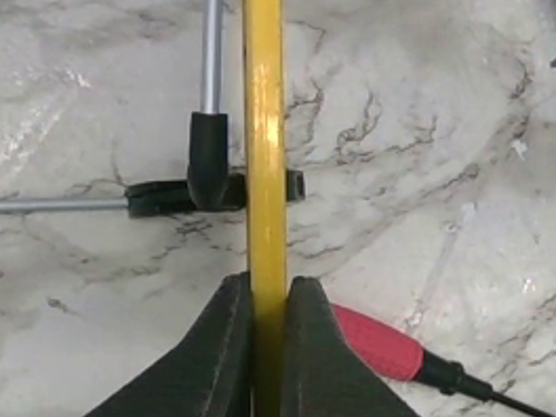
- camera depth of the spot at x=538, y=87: 38.8 cm
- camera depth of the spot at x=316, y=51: 36.5 cm
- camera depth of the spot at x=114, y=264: 34.5 cm
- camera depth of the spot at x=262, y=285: 12.9 cm
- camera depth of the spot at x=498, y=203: 38.3 cm
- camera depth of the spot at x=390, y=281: 37.1 cm
